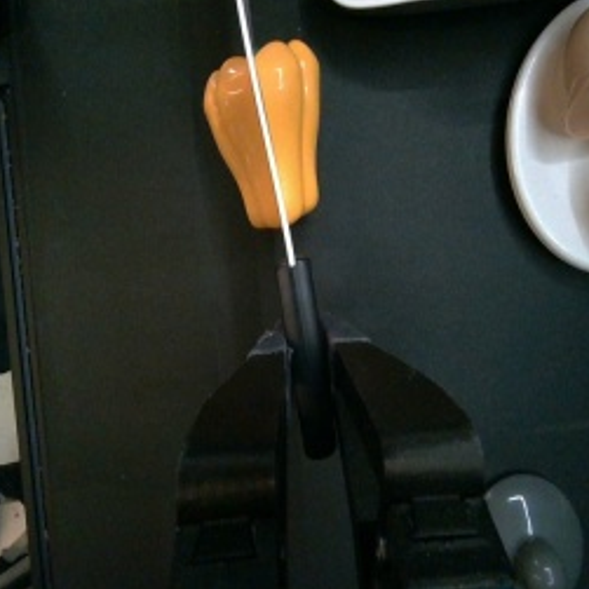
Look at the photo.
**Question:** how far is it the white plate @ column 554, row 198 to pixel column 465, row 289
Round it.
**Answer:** approx. 5 cm

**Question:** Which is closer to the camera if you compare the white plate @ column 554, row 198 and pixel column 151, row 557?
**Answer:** the white plate @ column 554, row 198

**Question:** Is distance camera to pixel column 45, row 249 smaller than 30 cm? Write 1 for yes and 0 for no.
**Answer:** 1

